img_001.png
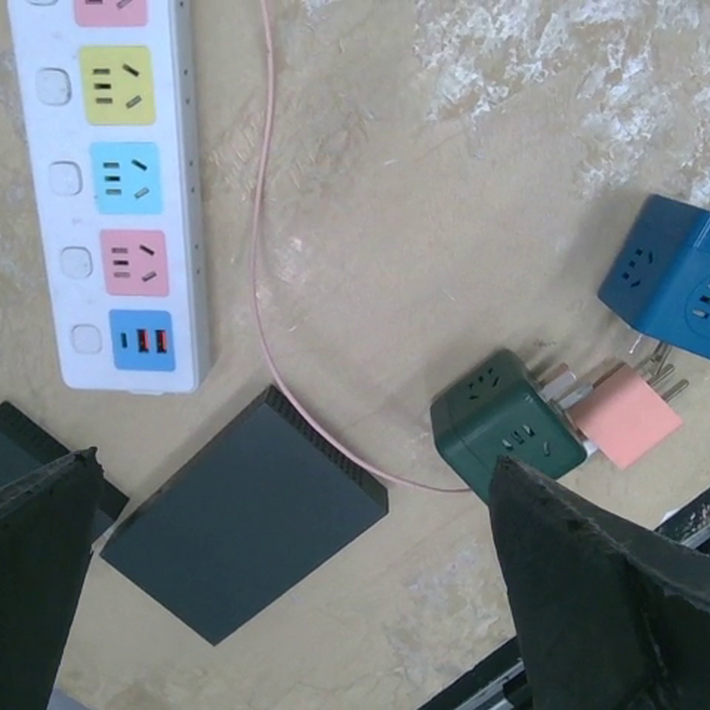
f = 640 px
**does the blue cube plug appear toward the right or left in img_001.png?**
Right.

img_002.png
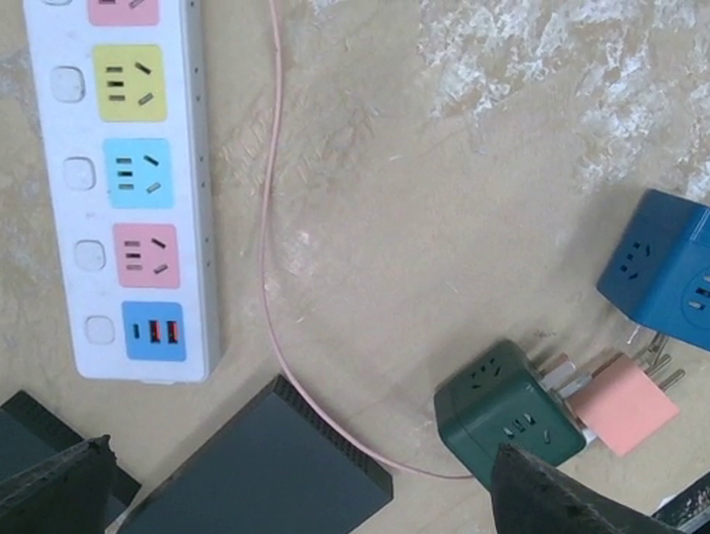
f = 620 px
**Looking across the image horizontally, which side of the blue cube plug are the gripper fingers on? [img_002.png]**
Left.

